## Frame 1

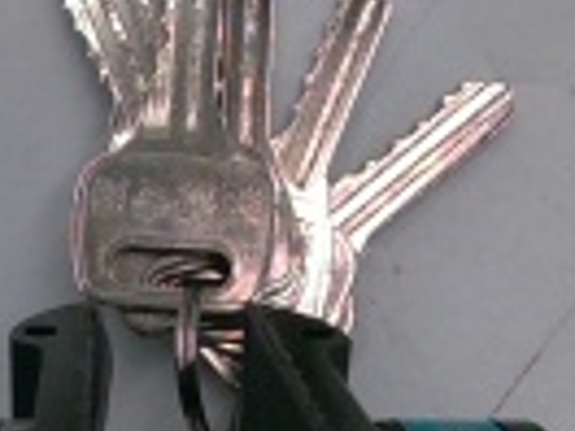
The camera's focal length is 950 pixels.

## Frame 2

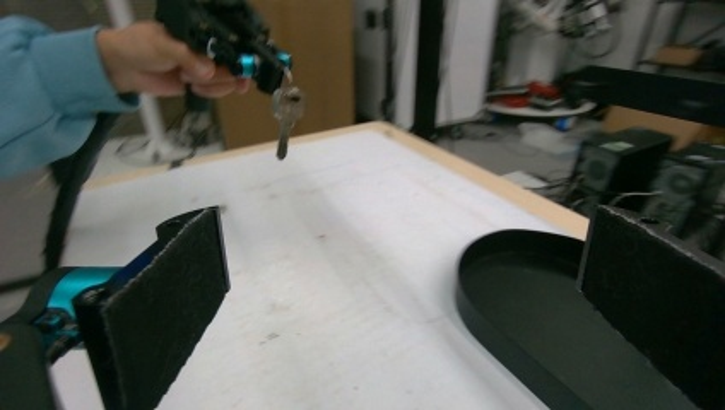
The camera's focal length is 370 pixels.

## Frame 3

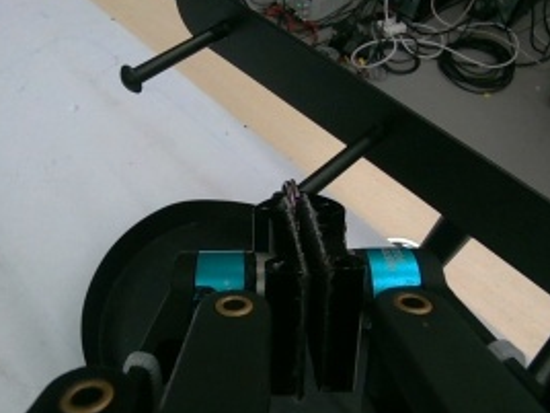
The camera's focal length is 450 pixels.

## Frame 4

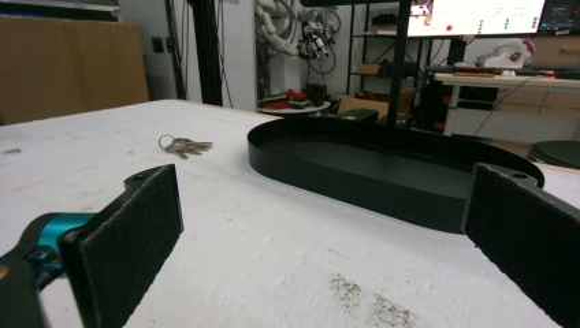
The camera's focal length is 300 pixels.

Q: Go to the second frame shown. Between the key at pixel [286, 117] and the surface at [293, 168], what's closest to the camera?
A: The key at pixel [286, 117]
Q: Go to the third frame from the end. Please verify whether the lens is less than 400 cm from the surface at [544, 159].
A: Yes
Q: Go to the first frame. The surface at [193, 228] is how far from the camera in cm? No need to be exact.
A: Approximately 12 cm
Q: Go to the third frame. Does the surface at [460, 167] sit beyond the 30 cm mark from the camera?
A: No
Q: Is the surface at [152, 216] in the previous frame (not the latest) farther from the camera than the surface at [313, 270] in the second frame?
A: No
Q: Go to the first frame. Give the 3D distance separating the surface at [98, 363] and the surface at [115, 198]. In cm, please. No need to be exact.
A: Approximately 3 cm
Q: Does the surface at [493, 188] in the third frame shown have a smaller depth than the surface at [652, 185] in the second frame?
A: Yes
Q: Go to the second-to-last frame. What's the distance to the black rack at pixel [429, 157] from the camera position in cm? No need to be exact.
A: Approximately 12 cm
